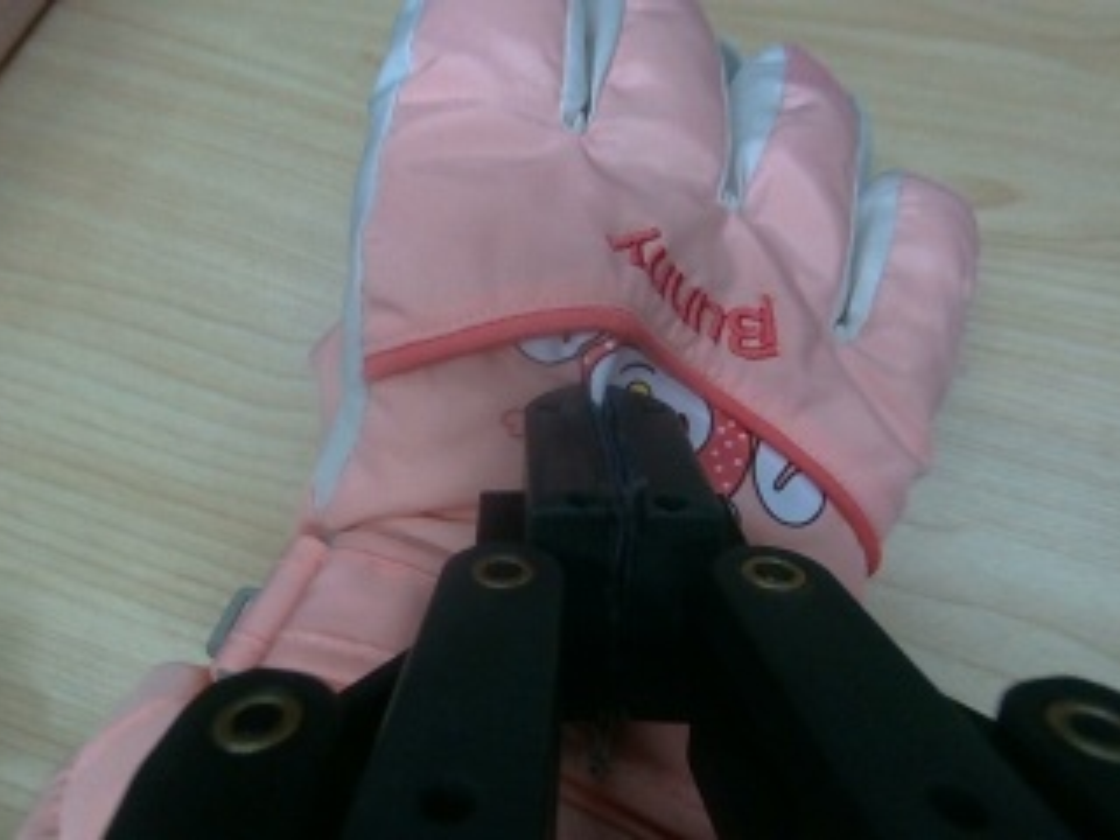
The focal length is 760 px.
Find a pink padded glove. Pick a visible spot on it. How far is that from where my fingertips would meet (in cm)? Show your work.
Where the fingertips would meet: pixel (576, 463), depth ≈ 11.2 cm
Pink padded glove: pixel (628, 225), depth ≈ 11.6 cm
Ahead = object depth - fingertip depth = 11.6 - 11.2 = 0.4 cm
Right of the fingertips ≈ 0.8 cm
Down from the fingertips ≈ -3.6 cm
Total distance = sqrt(ahead^2 + right^2 + down^2) = sqrt(0.4^2 + 0.8^2 + (-3.6)^2) = 3.7 cm
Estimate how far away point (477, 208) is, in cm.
11.7
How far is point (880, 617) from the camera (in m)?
0.162
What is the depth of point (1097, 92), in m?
0.207
